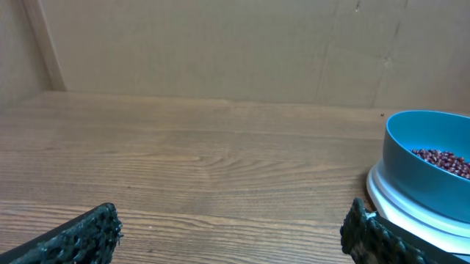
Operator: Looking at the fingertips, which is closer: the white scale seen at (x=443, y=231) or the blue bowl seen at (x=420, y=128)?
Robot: white scale
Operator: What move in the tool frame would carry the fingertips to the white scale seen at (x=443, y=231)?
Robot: right by 22.5 cm; down by 13.7 cm; forward by 11.3 cm
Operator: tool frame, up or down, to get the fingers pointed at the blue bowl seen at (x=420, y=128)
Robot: down
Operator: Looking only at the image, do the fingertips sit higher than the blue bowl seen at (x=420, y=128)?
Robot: no
